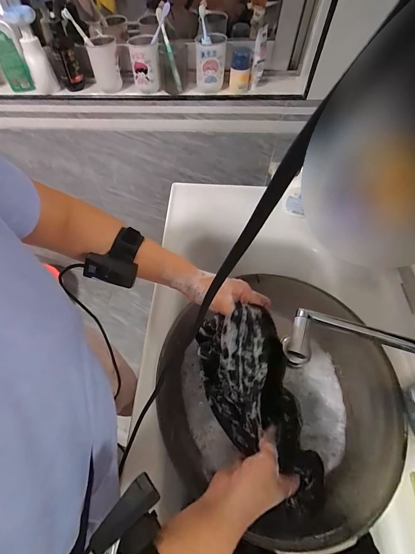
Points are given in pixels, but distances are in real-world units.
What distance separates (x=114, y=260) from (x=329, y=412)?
472mm

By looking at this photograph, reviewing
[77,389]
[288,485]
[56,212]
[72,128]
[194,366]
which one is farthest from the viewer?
[72,128]

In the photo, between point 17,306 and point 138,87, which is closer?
point 17,306

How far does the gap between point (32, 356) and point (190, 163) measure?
2.650 feet

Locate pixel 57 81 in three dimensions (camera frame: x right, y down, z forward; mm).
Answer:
(-426, -557, 688)

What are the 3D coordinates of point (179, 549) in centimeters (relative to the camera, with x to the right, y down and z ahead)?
(-3.1, 24.9, 30.0)

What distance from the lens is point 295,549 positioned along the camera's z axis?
406 millimetres

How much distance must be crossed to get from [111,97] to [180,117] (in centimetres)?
20.1

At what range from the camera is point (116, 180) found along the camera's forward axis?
0.968m

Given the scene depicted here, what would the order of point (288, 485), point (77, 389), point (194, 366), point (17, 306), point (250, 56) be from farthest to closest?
1. point (250, 56)
2. point (194, 366)
3. point (288, 485)
4. point (77, 389)
5. point (17, 306)

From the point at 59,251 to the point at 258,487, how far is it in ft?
1.231

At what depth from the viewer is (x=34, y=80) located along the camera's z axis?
67.8 cm

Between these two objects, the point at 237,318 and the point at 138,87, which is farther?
the point at 138,87

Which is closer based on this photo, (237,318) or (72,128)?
(237,318)

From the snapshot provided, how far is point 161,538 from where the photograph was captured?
1.015 feet

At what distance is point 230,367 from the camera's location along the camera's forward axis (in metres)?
0.400

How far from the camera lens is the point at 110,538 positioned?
0.295 metres

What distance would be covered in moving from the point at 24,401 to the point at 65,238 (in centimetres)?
20.9

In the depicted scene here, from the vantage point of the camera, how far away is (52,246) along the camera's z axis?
0.374 meters

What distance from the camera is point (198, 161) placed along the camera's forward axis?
2.958 ft

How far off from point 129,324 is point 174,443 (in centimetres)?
102.4

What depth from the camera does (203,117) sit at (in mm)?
770

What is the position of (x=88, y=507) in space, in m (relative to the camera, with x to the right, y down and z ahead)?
(-0.147, 0.271, 0.366)
